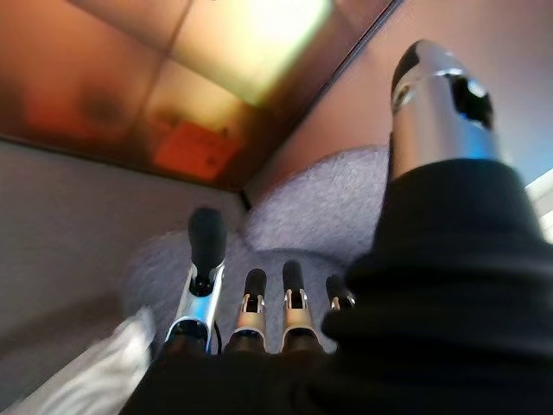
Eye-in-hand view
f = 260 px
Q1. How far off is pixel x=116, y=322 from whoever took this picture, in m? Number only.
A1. 0.678

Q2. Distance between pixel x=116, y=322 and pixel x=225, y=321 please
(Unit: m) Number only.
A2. 0.474

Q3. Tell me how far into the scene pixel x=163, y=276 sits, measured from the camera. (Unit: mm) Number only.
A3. 379

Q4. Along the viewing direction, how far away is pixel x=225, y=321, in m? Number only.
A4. 0.365

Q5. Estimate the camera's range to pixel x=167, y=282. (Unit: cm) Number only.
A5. 37.5

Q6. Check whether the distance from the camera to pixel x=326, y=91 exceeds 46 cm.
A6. Yes.

